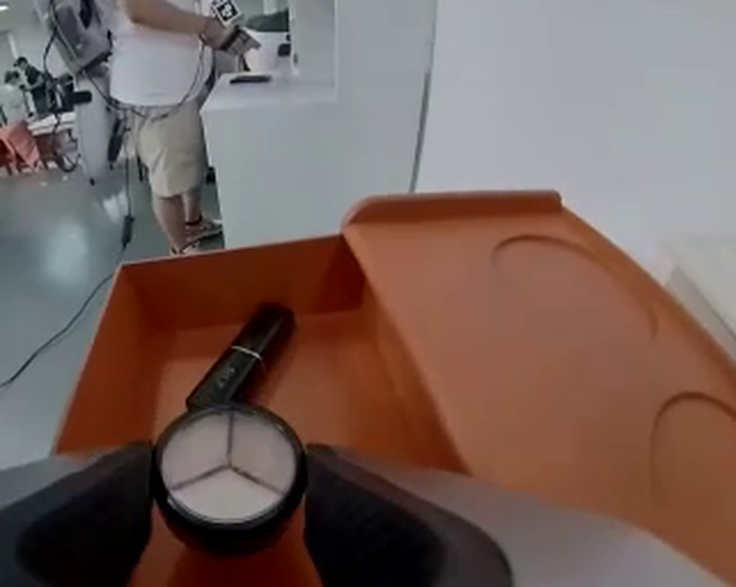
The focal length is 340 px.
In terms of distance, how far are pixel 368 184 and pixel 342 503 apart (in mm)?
1003

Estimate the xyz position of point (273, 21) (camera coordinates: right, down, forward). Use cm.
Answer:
(-40.9, -154.0, 160.6)

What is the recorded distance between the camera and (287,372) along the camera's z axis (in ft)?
0.556

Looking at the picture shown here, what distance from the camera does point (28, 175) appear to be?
2.059 meters

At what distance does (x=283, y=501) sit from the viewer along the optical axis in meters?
0.091

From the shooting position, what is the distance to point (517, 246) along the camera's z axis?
0.579 feet

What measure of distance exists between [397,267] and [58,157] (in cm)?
353.0

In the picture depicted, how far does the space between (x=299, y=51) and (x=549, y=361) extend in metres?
1.537

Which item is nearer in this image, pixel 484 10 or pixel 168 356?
pixel 168 356

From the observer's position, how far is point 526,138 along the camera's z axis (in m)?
0.567

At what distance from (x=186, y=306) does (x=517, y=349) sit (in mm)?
154

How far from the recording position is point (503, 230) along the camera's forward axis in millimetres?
185

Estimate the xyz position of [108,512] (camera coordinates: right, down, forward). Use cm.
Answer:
(-5.7, 5.6, 5.9)

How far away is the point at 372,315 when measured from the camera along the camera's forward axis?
195 mm

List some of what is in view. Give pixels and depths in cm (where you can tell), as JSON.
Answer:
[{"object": "round pale-faced cap", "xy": [230, 475], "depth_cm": 9.0}, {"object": "box lid", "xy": [608, 374]}, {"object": "black tube", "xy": [241, 347], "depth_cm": 15.7}]

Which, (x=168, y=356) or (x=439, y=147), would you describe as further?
(x=439, y=147)

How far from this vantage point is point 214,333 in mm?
180

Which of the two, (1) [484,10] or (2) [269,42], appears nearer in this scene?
(1) [484,10]
